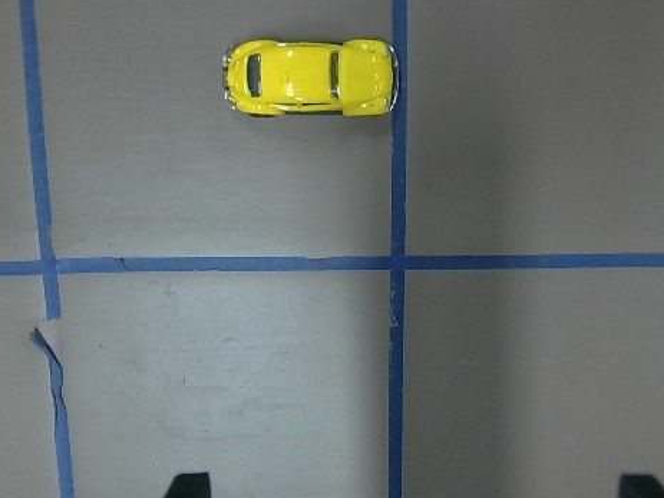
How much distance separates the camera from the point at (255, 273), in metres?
Its depth is about 0.468 m.
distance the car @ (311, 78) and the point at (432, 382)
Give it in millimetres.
Close to 231 mm.
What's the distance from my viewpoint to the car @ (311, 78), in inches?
16.3 in.
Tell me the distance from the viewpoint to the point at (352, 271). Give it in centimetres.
Its depth is about 46.7 cm.
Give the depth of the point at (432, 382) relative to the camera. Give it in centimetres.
Around 48.1 cm.
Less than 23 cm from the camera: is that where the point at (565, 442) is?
Nope.
